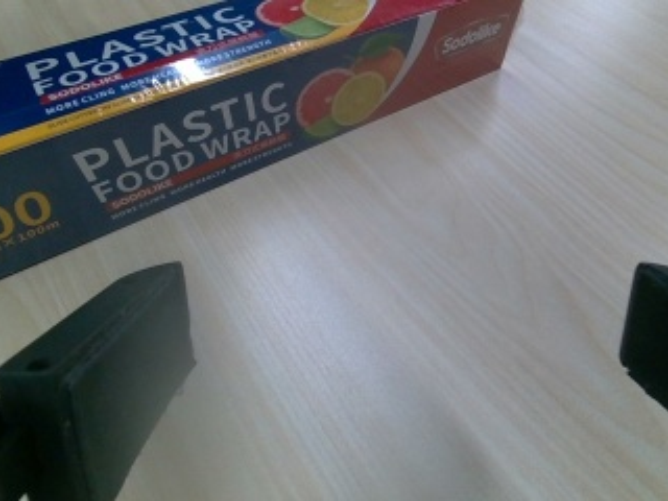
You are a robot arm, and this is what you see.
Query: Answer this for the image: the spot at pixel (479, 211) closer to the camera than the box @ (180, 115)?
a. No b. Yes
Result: a.
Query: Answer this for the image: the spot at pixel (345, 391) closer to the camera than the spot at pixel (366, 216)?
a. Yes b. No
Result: a.
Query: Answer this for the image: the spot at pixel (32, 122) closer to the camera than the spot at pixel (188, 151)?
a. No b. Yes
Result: b.
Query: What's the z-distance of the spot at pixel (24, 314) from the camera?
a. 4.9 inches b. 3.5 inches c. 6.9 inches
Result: c.
